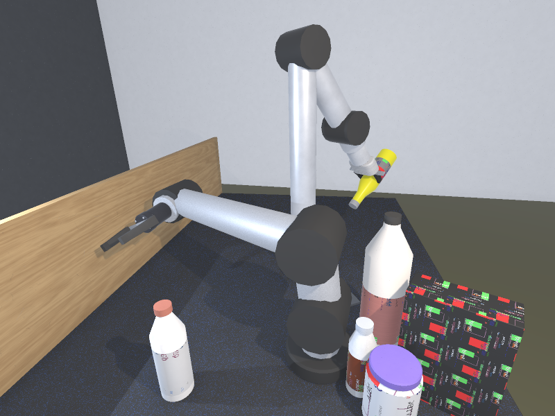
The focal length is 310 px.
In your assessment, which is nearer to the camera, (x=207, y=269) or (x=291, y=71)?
(x=291, y=71)

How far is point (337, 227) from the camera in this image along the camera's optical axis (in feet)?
1.80

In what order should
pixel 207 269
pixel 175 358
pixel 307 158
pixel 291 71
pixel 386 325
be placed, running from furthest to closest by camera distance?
pixel 207 269
pixel 307 158
pixel 291 71
pixel 386 325
pixel 175 358

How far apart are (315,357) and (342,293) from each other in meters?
0.14

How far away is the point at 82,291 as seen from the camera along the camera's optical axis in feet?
2.53

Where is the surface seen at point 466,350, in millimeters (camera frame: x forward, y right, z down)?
(479, 295, 223)

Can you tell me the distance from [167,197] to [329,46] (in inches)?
23.46

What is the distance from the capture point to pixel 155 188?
3.548ft

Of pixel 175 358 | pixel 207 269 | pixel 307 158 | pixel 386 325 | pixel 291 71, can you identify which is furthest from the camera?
pixel 207 269

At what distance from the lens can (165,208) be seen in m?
0.89

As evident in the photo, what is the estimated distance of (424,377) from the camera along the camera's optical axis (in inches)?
21.20

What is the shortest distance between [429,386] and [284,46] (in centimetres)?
76.0

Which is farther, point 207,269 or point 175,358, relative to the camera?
point 207,269

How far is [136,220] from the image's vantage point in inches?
33.17

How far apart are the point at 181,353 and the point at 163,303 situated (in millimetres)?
98

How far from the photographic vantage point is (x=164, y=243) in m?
1.16

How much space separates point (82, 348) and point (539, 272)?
266.8cm

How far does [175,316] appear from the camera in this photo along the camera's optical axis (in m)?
0.54

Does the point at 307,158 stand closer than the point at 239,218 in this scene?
No

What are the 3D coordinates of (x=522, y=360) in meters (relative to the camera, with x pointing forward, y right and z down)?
(1.443, 1.153, 0.716)

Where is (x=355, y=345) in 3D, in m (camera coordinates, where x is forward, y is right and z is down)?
(0.535, 0.136, 0.240)

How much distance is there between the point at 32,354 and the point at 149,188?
21.77 inches

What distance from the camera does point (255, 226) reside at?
627 millimetres
